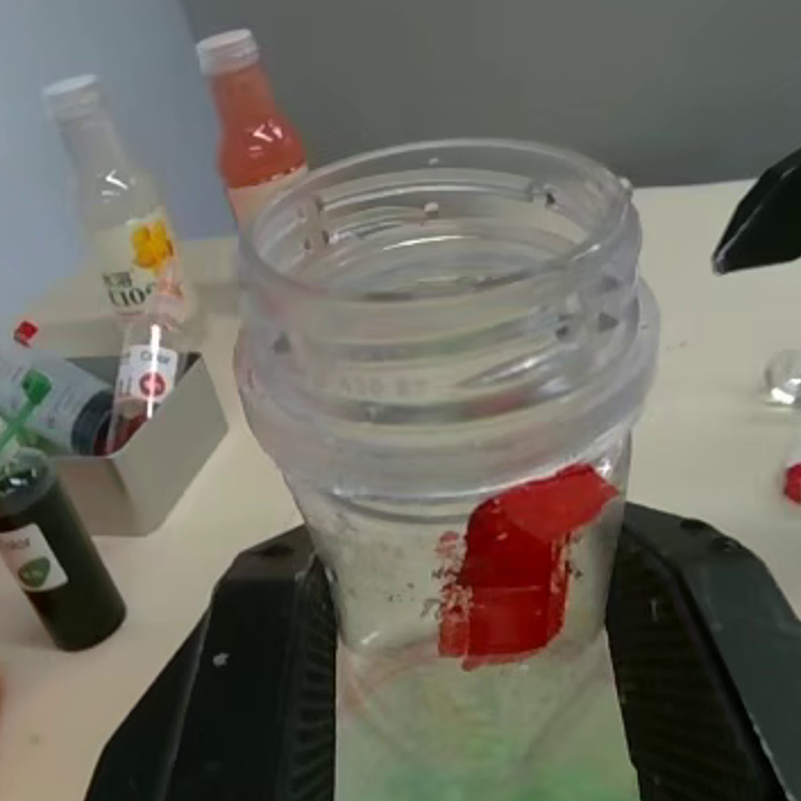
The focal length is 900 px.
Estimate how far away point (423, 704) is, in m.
0.094
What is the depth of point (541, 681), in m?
0.089
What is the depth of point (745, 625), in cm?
6.9
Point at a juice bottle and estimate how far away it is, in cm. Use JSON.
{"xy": [259, 150], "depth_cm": 61.1}
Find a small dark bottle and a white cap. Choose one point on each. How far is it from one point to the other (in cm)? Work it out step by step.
Small dark bottle: at (17, 498), depth ≈ 38.3 cm
White cap: at (230, 51), depth ≈ 58.5 cm
Gap in the image plane ≈ 28.9 cm
Depth gap = 58.5 - 38.3 = 20.2 cm
Total distance = √(gap in the image plane² + depth gap²) = √(28.9² + 20.2²) = 35.3 cm
